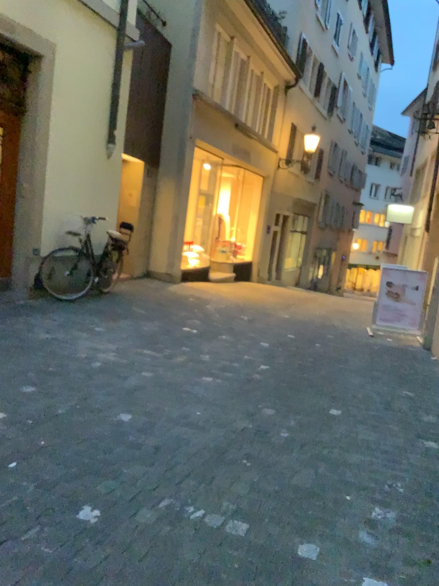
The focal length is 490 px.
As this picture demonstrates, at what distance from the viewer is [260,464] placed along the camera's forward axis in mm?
2688

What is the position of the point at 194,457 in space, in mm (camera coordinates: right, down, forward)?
(-133, 936, 2689)

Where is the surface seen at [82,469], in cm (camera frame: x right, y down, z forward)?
(-68, 92, 247)

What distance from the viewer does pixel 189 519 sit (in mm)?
2139

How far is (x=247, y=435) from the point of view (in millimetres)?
3059

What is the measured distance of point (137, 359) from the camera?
436 cm

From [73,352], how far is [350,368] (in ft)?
8.69

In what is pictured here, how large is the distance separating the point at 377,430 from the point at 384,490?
0.84m

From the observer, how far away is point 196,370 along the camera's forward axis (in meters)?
4.25

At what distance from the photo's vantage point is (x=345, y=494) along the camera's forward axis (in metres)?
2.47

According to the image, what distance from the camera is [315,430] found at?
128 inches

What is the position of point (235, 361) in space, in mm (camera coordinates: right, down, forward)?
(160, 710, 4652)

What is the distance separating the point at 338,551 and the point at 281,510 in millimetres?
324

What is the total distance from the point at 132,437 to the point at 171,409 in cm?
51

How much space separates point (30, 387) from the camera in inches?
134

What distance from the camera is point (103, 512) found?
6.99 feet

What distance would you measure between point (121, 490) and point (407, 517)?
1.36 m
